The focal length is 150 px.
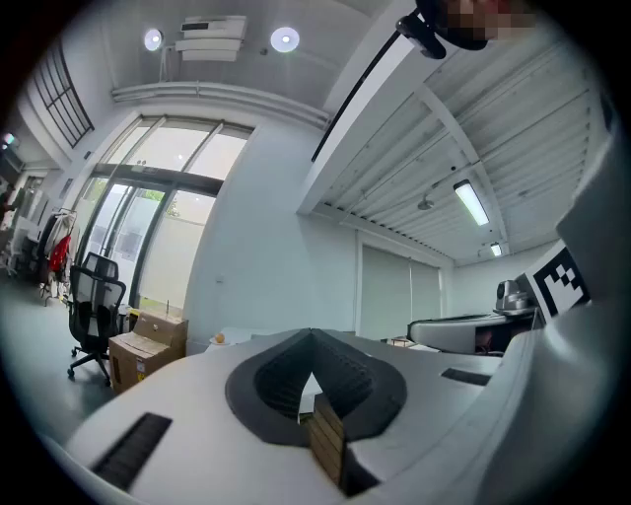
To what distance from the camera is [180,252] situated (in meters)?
1.684

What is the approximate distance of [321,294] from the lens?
6.737ft

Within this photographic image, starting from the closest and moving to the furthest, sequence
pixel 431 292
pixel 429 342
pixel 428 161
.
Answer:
pixel 429 342 → pixel 428 161 → pixel 431 292

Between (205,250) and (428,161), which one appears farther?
(205,250)

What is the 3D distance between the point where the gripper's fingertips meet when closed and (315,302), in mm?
1979

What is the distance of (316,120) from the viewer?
9.126 feet

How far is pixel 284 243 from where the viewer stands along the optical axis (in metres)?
2.026

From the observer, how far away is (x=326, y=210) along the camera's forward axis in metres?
2.330

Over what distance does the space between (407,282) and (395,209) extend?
1.957 meters

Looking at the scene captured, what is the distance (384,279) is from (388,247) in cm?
71.2

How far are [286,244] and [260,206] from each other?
66.7cm

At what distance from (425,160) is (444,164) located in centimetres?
25.6

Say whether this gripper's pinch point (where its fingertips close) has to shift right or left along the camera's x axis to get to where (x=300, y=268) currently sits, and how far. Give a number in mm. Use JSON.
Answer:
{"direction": "left", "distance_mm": 223}

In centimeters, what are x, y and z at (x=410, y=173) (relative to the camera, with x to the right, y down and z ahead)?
(116.1, -97.4, 151.8)

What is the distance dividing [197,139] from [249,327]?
3.676 metres

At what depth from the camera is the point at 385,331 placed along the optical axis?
8.595 ft

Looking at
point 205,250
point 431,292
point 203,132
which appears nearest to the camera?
point 205,250

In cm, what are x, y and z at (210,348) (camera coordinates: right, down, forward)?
(-67.8, 62.1, 74.1)

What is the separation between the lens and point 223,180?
6.974ft

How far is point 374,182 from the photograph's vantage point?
5.904 ft

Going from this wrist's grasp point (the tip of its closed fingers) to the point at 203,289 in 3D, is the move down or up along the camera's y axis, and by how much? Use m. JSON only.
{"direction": "down", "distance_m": 0.383}

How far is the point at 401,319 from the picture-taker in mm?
2891

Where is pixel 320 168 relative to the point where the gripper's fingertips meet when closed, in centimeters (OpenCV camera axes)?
(4.5, -94.8, 134.3)

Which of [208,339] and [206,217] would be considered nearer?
[208,339]

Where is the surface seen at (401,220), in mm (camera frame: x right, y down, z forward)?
(1603, -598, 2525)

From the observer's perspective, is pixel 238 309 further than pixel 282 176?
No

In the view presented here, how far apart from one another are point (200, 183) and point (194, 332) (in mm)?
2205
